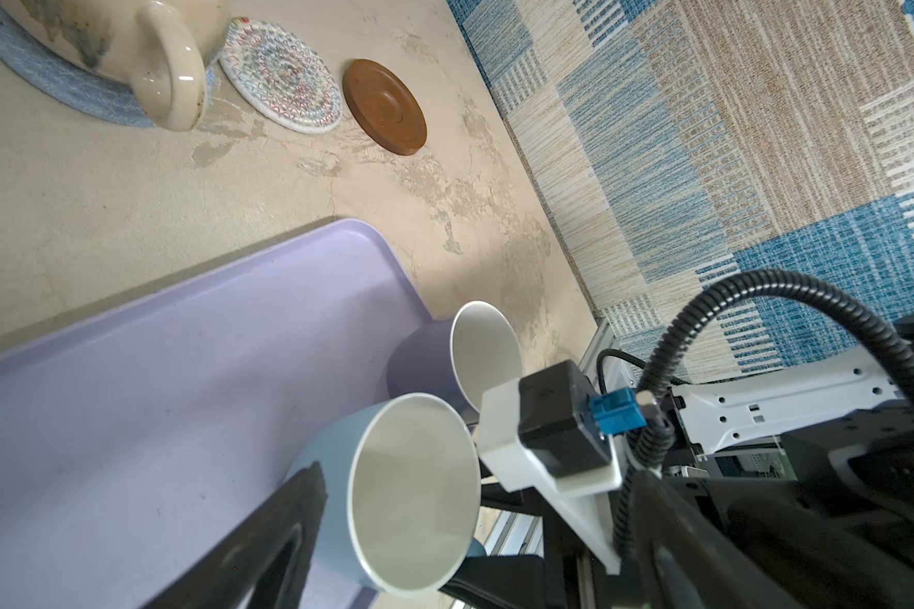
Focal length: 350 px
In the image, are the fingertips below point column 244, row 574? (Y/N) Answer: N.
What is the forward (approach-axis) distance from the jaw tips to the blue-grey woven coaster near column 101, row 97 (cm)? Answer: Close to 17.9 cm.
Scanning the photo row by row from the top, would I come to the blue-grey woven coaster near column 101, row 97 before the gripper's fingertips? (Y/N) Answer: Y.
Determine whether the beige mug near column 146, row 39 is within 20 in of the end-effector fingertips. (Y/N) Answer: Y
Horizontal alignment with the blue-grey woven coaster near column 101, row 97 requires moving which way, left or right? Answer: Confirmed: left.
